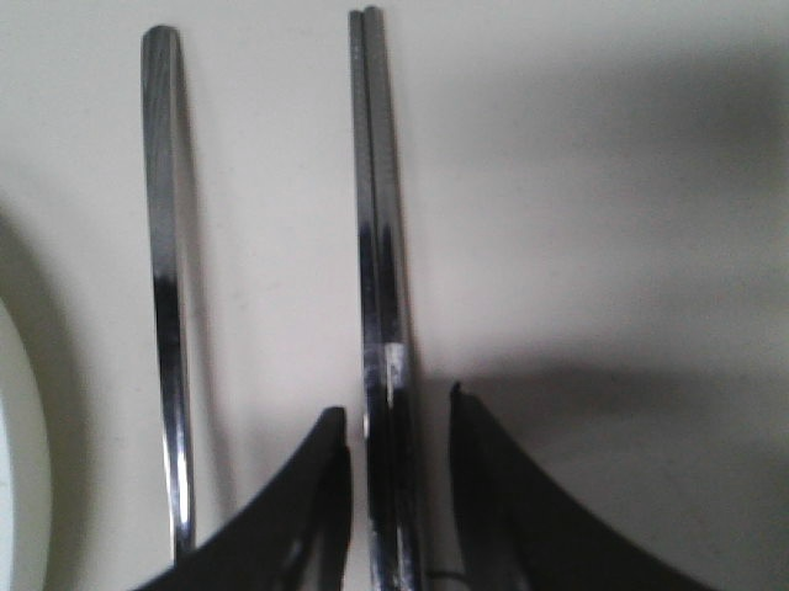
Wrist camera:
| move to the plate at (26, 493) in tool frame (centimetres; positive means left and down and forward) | (+8.6, +2.4, +1.5) |
